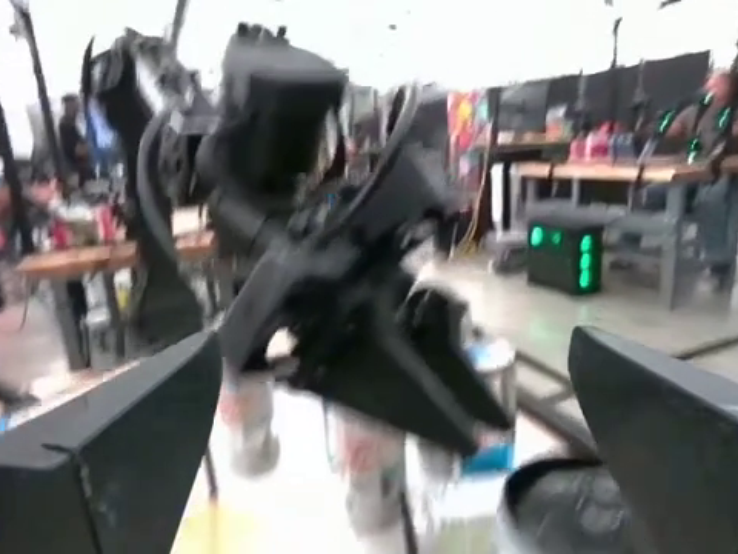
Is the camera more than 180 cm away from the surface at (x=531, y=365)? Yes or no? Yes
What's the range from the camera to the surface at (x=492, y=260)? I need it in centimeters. 411.7
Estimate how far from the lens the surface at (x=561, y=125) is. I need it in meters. 3.726
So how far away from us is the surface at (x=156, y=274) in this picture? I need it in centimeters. 56.4
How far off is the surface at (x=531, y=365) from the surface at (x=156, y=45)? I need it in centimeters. 236.6
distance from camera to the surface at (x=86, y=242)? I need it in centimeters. 177.5
